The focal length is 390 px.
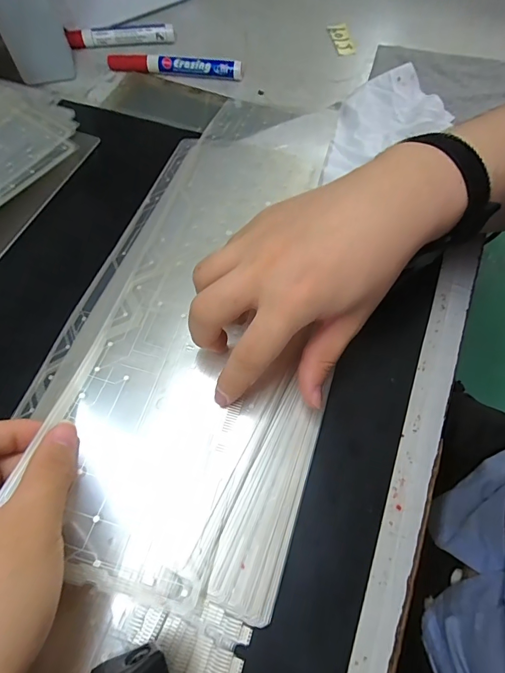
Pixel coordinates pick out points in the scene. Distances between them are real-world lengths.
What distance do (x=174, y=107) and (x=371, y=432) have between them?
362 millimetres

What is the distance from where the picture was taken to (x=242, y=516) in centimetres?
21.4

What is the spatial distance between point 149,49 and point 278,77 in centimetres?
15.7

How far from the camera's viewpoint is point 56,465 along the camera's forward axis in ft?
0.623

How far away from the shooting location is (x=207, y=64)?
0.399 m

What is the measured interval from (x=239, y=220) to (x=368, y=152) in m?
0.150

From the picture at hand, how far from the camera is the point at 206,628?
194mm

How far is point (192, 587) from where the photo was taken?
194 millimetres

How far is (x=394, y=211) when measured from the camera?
20.0 centimetres

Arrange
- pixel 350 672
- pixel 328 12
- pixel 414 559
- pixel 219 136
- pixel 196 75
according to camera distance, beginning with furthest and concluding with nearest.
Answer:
pixel 328 12
pixel 196 75
pixel 219 136
pixel 414 559
pixel 350 672

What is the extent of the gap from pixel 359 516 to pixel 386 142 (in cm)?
33.1

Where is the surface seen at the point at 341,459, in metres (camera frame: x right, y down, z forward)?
(0.054, 0.075, 0.235)

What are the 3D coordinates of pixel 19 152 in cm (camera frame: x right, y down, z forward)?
(-17.9, -14.2, 29.8)

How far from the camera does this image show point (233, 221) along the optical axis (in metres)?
0.300

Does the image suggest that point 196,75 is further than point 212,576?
Yes

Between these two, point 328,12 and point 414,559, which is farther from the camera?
point 328,12

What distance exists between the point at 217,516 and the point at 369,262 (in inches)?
6.26

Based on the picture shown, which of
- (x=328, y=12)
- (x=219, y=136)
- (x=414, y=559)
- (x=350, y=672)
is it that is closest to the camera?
(x=350, y=672)

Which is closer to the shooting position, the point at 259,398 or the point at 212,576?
the point at 212,576

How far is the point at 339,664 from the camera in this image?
193mm

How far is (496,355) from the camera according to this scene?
131.7 cm

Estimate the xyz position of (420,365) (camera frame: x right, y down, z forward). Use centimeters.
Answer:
(11.5, 2.0, 26.5)

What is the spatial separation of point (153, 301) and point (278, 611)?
0.198 meters
